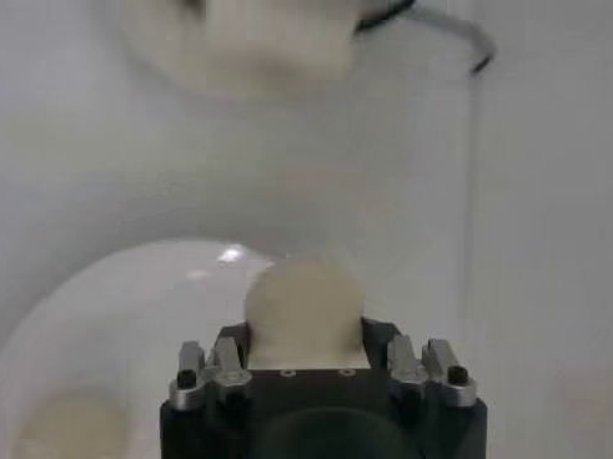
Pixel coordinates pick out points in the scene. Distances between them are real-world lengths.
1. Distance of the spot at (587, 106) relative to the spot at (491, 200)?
22.2 centimeters
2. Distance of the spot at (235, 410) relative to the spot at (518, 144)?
52.2 centimeters
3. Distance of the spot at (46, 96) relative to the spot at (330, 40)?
26.4 centimeters
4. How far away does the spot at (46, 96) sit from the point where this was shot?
34.2 centimeters
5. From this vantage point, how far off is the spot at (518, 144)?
53.7 centimeters
